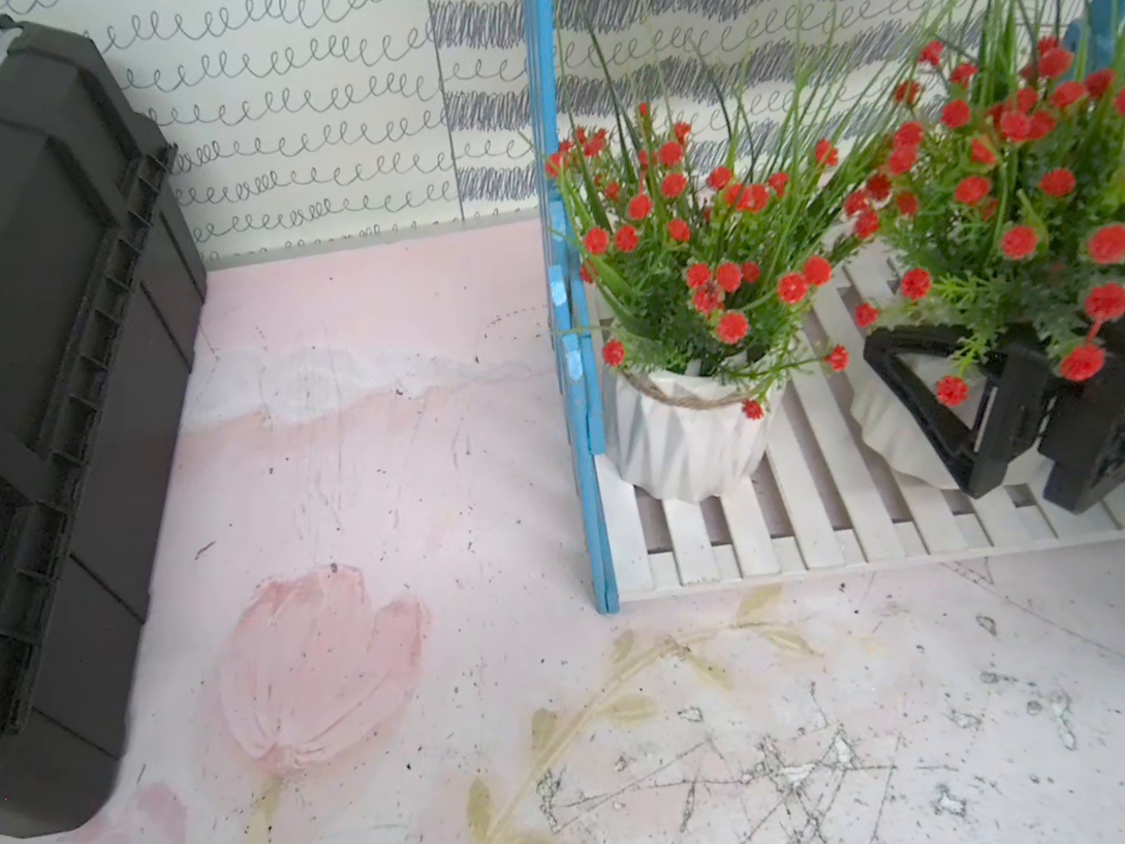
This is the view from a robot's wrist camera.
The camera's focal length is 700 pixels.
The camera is 32.9 centimeters above the table.
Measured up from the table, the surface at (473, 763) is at 0.0 centimeters.
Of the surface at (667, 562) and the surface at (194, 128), the surface at (667, 562) is lower.
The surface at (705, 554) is 1.9 centimeters above the table.
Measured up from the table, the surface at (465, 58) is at 10.2 centimeters.
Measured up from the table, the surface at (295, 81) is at 10.5 centimeters.
